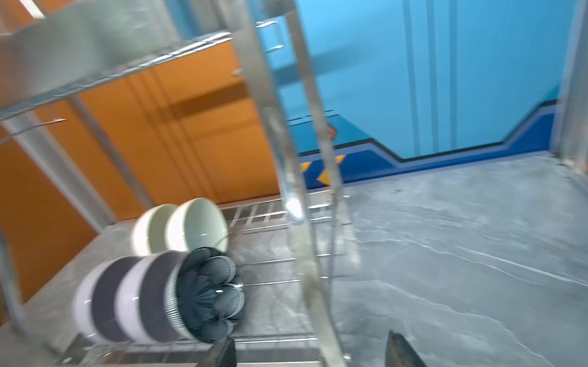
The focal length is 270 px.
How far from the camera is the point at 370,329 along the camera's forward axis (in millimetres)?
329

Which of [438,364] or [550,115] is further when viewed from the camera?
[550,115]

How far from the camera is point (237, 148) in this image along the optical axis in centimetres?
67.1

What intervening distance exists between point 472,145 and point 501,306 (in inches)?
13.82

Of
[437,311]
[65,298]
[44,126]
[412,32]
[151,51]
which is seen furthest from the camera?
[44,126]

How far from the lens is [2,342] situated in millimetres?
557

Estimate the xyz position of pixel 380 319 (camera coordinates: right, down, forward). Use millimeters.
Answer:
(113, 165, 335)

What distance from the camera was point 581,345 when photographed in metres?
0.244

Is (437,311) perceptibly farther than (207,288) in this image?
No

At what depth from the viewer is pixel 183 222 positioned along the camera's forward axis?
1.427ft

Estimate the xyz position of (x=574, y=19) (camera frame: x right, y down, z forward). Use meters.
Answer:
(0.453, -0.246, 0.412)

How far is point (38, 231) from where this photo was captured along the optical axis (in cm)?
74.3

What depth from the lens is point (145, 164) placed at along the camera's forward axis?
2.493 feet

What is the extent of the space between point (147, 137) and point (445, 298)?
0.727 metres

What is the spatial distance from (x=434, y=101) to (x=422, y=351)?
0.427 m

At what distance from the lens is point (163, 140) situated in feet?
2.324

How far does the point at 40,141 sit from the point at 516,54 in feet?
3.650

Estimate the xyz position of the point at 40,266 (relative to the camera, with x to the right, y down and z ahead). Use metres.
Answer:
(-0.655, 0.204, 0.730)

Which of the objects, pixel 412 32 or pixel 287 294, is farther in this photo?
pixel 412 32

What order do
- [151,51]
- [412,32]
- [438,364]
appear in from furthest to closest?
[412,32] > [438,364] > [151,51]

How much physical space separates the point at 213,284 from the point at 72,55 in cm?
32.4

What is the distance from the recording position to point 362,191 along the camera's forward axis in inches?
22.64

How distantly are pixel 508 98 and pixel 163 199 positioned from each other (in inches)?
34.36
